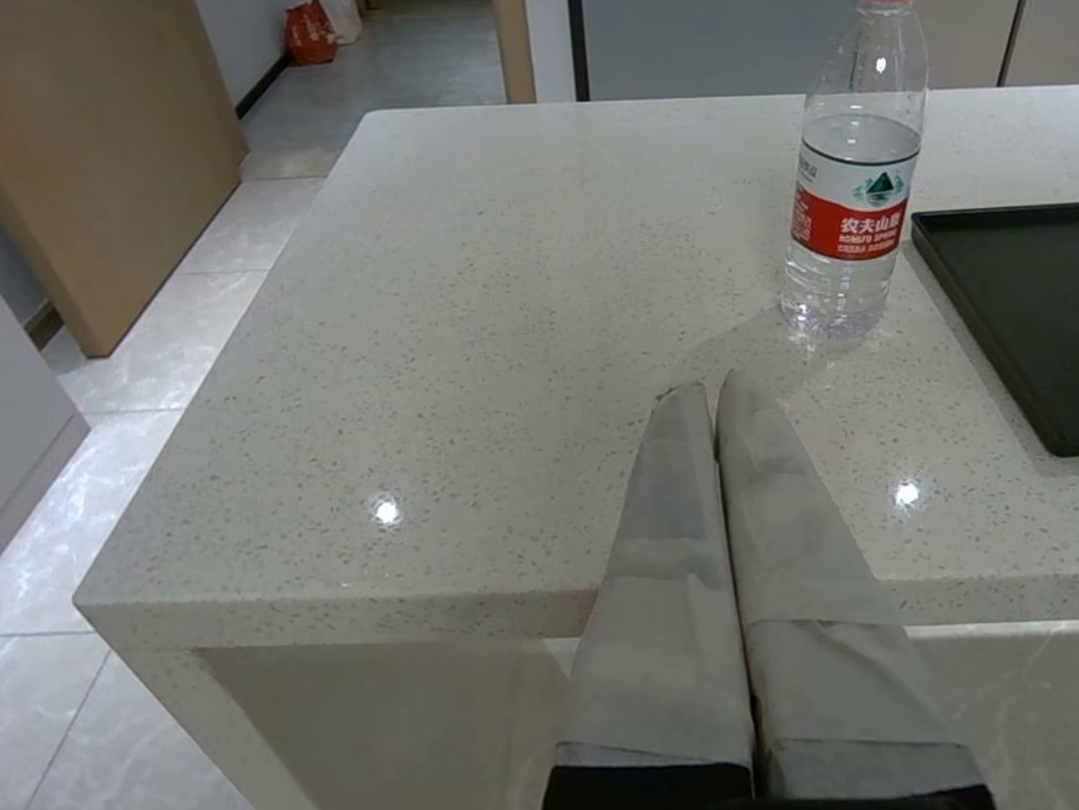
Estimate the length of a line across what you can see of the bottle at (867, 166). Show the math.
Physical size ~ 5.9 cm
Endpoints: (799, 157), (912, 172)
Size in the image = sqrt((912 - 799)**2 + (172 - 157)**2) = 114 px
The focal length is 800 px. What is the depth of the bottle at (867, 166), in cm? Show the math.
Distance = focal length * physical size / size in the image = 800 * 5.9 / 114 = 41.4 cm
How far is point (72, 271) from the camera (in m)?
2.032
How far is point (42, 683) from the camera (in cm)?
140.0
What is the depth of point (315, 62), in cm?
406.2
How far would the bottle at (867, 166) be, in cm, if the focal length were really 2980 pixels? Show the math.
Distance = focal length * physical size / size in the image = 2980 * 5.9 / 114 = 154.2 cm
